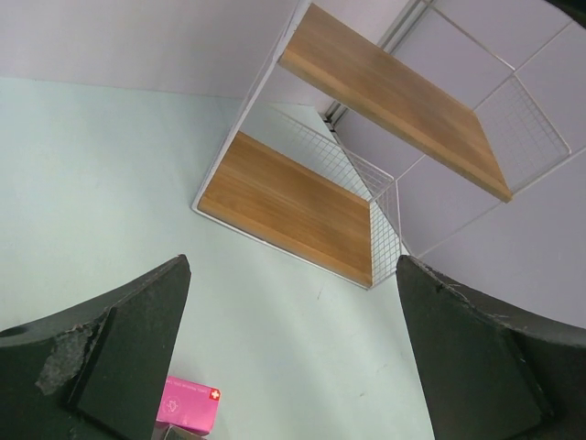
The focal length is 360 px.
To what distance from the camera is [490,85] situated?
2.001 ft

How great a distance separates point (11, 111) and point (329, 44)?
384mm

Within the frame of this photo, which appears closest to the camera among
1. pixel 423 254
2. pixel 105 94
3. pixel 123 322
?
pixel 123 322

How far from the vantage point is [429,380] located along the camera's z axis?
0.12 m

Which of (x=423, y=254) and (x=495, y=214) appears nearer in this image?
(x=495, y=214)

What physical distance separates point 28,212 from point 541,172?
54.6cm

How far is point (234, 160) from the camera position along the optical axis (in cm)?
55.6

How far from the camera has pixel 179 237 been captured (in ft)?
1.46

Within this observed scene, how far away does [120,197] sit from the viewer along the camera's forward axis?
1.425ft

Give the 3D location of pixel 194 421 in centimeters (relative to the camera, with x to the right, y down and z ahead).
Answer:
(-9.0, 17.5, 31.4)

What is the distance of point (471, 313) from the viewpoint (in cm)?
8.8

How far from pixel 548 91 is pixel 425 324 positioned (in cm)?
60.2

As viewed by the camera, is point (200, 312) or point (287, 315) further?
point (287, 315)

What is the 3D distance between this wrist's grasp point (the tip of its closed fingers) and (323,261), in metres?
0.39

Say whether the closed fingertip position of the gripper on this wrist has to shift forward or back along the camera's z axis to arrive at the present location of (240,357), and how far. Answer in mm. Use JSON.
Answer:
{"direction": "forward", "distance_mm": 252}

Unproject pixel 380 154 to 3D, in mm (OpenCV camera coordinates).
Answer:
(184, -149, 782)

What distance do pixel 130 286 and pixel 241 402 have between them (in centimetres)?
31.3

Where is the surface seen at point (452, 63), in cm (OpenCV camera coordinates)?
(28.7, -29.2, 65.1)

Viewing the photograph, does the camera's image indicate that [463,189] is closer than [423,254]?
Yes

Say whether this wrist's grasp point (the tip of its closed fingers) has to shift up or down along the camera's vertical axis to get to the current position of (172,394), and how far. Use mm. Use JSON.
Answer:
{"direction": "down", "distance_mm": 135}

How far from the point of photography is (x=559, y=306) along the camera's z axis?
0.57 m

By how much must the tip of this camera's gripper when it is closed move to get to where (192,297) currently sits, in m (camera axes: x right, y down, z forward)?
(-0.117, 0.068, 0.261)

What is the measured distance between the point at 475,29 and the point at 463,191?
279 mm

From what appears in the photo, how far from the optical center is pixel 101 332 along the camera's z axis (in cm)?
8.4

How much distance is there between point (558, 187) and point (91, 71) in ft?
2.35

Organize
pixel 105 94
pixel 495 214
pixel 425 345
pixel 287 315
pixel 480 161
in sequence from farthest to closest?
pixel 495 214 > pixel 105 94 > pixel 287 315 > pixel 480 161 > pixel 425 345

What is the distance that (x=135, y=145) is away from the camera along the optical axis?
0.49 meters
